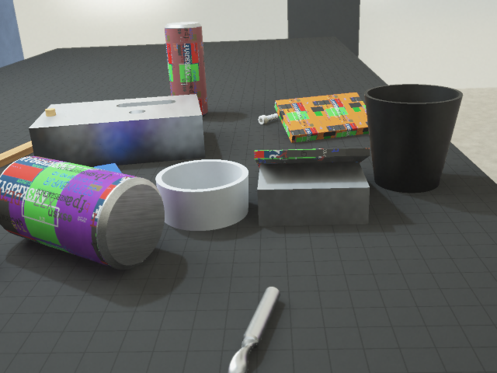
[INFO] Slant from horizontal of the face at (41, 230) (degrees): 82
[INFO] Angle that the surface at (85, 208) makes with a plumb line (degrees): 35
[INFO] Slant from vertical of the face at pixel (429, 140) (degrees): 9
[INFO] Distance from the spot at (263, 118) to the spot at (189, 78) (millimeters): 124
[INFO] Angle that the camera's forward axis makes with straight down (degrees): 69
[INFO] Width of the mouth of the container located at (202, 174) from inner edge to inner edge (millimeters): 70
